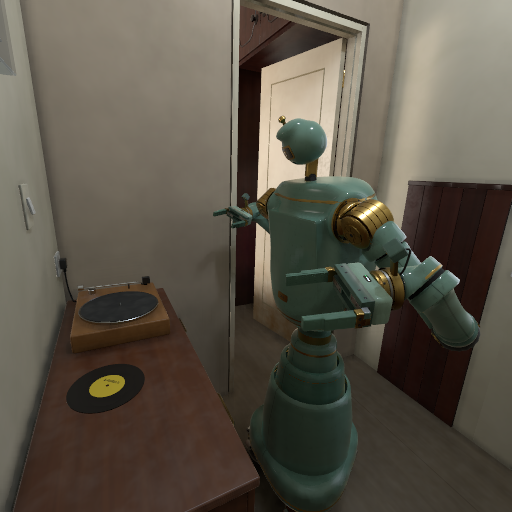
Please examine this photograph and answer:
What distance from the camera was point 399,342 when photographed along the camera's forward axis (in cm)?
185.5

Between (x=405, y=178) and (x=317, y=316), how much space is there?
1631 millimetres

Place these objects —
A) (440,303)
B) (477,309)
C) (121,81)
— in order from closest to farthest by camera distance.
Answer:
(440,303), (121,81), (477,309)

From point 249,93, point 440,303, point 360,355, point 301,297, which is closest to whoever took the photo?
point 440,303

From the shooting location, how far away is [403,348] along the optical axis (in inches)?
72.18

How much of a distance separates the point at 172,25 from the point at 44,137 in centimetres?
66.7

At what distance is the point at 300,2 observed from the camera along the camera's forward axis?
4.614 feet

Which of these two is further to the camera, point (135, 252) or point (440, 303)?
point (135, 252)

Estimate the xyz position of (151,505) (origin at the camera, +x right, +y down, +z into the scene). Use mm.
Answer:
(-170, 406, 477)

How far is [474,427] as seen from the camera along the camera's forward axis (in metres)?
1.512

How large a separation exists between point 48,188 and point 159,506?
1134 mm

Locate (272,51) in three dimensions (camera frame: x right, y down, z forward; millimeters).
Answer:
(115, -1431, 2055)

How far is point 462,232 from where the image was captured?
1.465 meters

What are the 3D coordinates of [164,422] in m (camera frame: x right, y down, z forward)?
(-0.198, 0.360, 0.635)

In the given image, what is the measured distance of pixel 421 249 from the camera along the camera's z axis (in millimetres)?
1667

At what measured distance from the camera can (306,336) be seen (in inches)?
41.65

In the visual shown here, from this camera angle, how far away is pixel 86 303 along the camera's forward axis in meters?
1.016

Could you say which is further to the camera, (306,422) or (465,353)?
(465,353)

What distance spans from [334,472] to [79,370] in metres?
0.949

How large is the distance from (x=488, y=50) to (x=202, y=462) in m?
1.890

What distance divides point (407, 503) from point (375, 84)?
207.9 cm

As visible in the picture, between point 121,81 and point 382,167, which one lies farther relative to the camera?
point 382,167

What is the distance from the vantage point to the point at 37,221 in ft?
2.949
